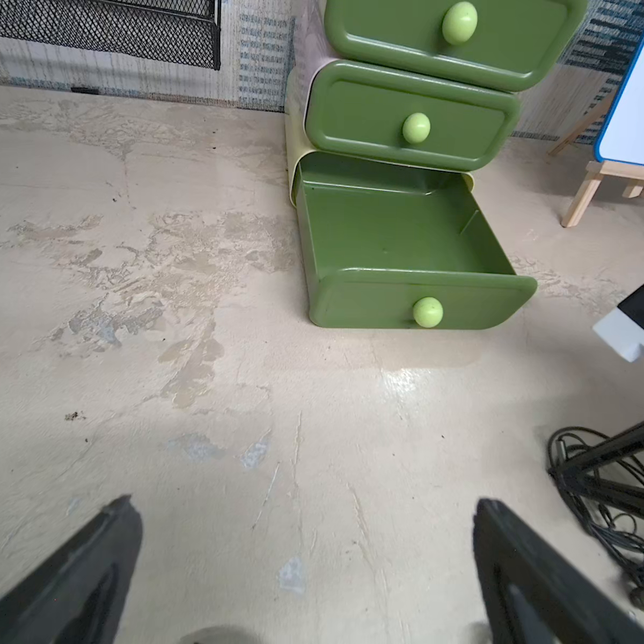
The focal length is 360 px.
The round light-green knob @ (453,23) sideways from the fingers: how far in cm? right: 10.3
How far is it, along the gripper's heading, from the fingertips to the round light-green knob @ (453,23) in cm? 25.2
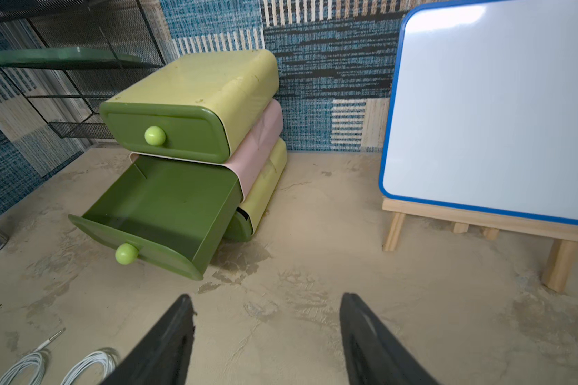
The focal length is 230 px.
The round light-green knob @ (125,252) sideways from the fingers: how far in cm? left: 17.2
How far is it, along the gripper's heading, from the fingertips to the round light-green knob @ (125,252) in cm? 14.6
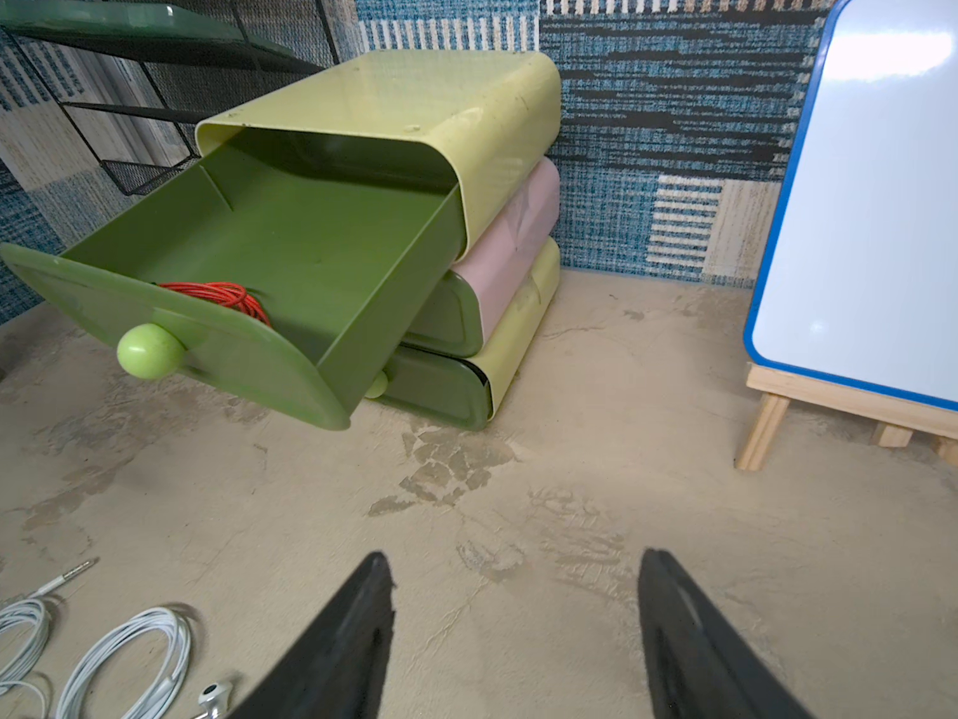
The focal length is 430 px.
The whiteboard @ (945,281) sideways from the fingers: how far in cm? right: 24.6
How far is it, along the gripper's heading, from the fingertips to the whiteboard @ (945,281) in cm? 17.4
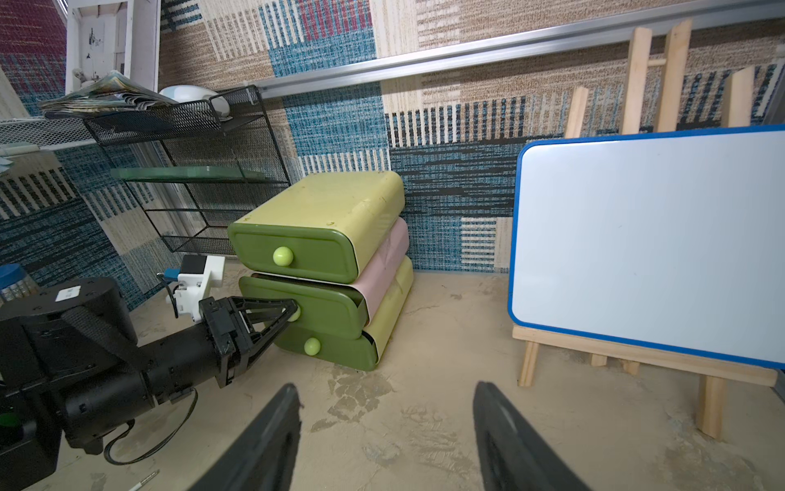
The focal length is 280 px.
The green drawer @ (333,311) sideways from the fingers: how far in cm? left: 7.5
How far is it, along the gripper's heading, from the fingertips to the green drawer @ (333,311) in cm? 22.9
